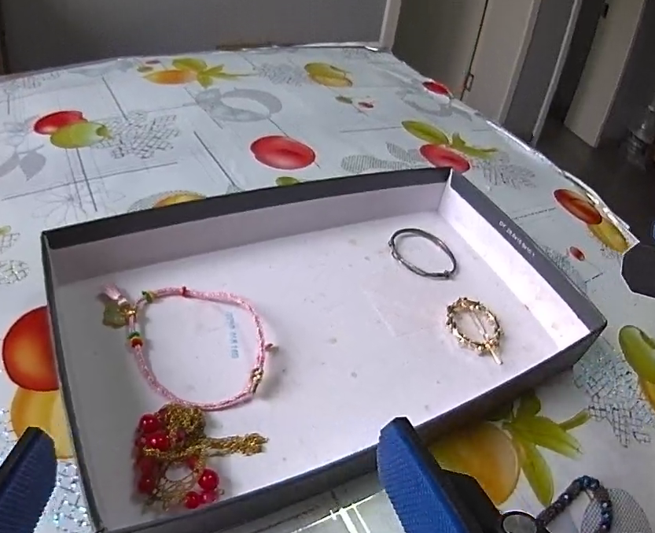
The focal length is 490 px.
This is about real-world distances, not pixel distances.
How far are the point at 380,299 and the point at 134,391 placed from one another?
0.499 ft

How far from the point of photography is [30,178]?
323mm

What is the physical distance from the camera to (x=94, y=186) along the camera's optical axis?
12.89 inches

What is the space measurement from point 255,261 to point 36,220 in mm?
157

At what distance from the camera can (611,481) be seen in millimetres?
229

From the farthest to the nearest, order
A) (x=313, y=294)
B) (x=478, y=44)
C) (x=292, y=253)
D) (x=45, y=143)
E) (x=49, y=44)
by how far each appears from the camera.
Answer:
(x=478, y=44), (x=49, y=44), (x=45, y=143), (x=292, y=253), (x=313, y=294)

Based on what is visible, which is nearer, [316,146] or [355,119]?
[316,146]

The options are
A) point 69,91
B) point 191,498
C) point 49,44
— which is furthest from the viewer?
point 49,44

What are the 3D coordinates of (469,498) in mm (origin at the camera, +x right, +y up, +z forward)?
(29, -43, 84)

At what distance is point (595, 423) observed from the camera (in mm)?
258

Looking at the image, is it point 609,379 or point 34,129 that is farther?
point 34,129

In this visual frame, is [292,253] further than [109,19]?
No

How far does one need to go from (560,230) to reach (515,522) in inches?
15.51

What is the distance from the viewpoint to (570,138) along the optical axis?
2.924 m

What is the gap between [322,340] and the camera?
0.849 ft

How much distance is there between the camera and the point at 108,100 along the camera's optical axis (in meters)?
0.441

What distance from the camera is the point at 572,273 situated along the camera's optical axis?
36.8 centimetres

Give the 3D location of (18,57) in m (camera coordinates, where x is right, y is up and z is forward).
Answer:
(-0.822, 0.617, 1.064)

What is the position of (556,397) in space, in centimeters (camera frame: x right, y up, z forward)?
(14.4, -7.5, 26.7)

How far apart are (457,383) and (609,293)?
0.678 feet

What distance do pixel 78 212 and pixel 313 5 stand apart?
1436 millimetres

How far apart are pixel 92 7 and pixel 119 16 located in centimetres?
8.6

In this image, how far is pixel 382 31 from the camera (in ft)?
5.447
